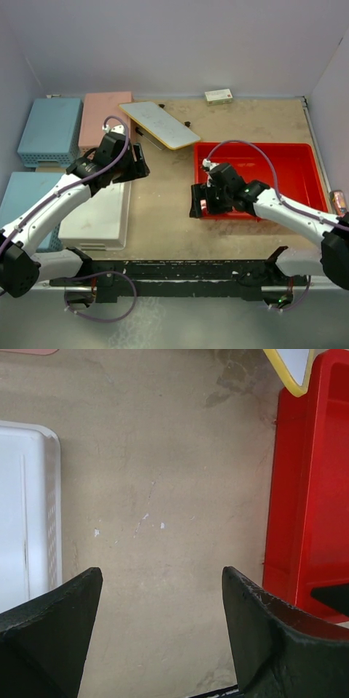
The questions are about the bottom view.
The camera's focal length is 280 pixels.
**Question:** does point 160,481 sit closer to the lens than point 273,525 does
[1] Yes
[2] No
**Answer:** [1] Yes

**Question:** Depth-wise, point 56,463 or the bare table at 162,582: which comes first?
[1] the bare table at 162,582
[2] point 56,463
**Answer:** [2] point 56,463

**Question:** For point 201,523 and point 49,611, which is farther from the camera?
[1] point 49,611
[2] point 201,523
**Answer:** [2] point 201,523

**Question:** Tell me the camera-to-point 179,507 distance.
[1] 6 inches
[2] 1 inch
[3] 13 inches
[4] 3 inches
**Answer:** [3] 13 inches

